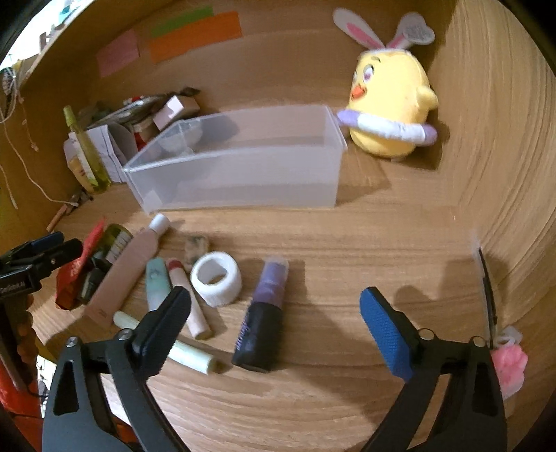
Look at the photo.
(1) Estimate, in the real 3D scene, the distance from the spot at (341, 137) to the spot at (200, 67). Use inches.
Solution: 13.6
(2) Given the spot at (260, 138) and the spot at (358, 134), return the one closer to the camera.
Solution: spot at (358, 134)
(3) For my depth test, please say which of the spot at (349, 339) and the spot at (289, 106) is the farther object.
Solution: spot at (289, 106)
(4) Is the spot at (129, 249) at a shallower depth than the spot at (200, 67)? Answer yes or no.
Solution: Yes
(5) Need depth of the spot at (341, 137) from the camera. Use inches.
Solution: 7.5
